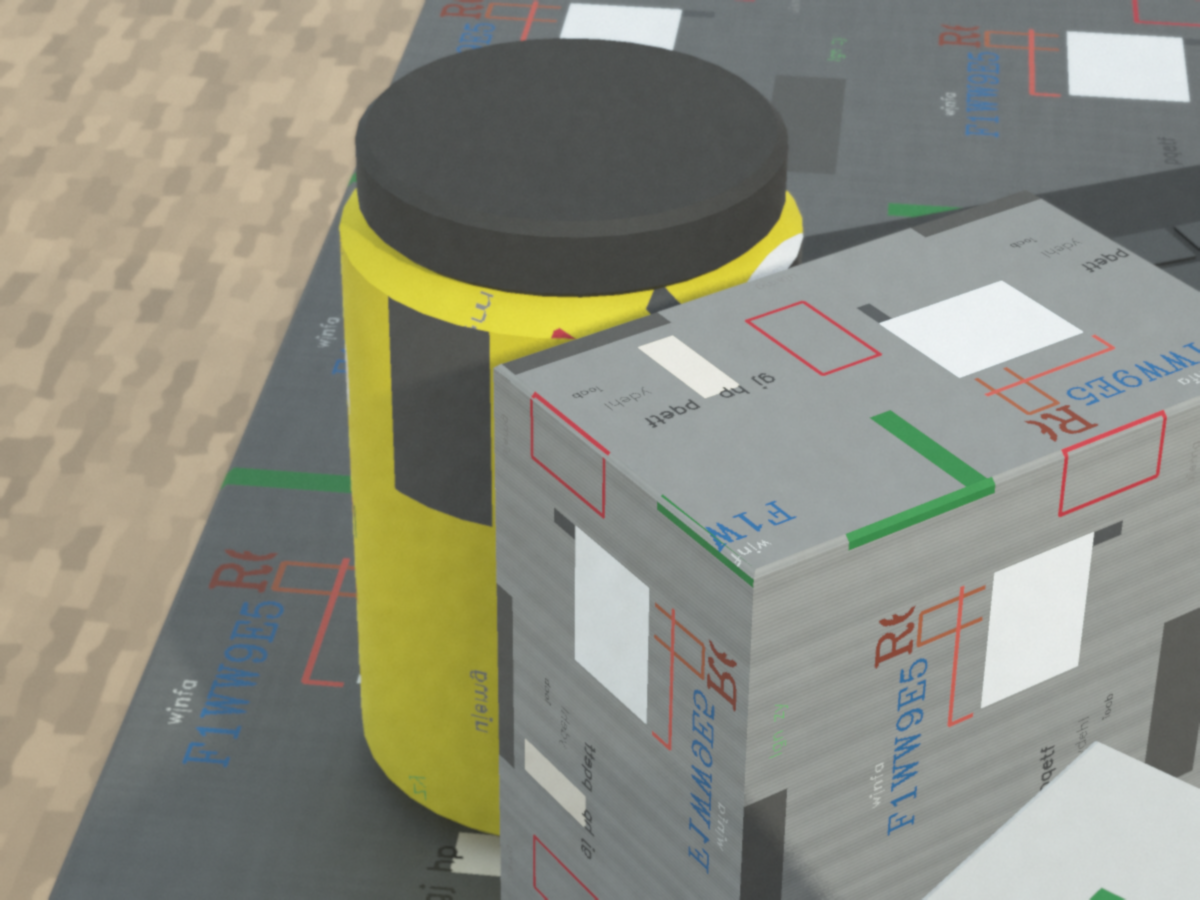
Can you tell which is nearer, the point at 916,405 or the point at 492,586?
the point at 916,405

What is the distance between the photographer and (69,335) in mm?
2597

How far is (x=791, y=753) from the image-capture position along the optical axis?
1.232ft

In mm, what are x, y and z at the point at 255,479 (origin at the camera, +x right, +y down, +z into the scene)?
(-81, 7, 677)

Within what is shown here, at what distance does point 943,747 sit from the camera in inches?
15.50

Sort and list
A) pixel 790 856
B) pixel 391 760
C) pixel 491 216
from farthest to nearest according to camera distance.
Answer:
pixel 391 760 → pixel 491 216 → pixel 790 856

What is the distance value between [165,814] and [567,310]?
0.481 ft

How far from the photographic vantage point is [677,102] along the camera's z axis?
1.741 ft

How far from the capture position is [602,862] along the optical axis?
0.41 meters

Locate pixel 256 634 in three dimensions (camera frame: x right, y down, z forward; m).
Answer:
(-0.074, 0.040, 0.625)

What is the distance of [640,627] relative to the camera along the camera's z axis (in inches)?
15.12

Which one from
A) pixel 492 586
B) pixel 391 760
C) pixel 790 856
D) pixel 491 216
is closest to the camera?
pixel 790 856

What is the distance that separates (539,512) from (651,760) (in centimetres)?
3.7

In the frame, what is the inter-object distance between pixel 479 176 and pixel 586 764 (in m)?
0.13

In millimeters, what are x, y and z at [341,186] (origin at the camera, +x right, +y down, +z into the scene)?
(-254, -259, 2845)

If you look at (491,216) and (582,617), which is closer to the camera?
(582,617)

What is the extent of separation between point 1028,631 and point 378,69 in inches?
107.44

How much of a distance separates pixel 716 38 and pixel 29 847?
126.7cm

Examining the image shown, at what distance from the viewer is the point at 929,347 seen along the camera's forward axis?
1.317 ft

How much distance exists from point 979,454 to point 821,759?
0.148 ft

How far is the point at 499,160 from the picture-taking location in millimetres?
510

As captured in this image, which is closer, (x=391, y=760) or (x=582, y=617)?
(x=582, y=617)

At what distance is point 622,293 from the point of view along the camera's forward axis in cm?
49.9
